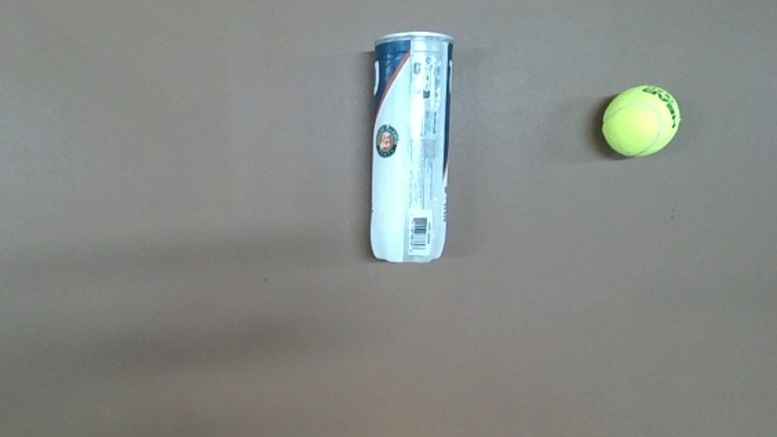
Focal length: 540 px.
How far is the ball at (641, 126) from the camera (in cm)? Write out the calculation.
Actual span ≈ 6.5 cm
Endpoints: (641, 86), (641, 155)
Span in the image = 155 − 86 = 69 px
Distance from the camera = focal length × actual span / span in the image = 540 × 6.5 / 69 = 50.9 cm
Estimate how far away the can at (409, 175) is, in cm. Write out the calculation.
Actual span ≈ 20.8 cm
Endpoints: (407, 261), (414, 33)
Span in the image = √((414 − 407)² + (261 − 33)²) = 228 px
Distance from the camera = focal length × actual span / span in the image = 540 × 20.8 / 228 = 49.3 cm
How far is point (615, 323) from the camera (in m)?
0.603
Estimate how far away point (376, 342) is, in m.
0.609
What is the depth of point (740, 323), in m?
0.601
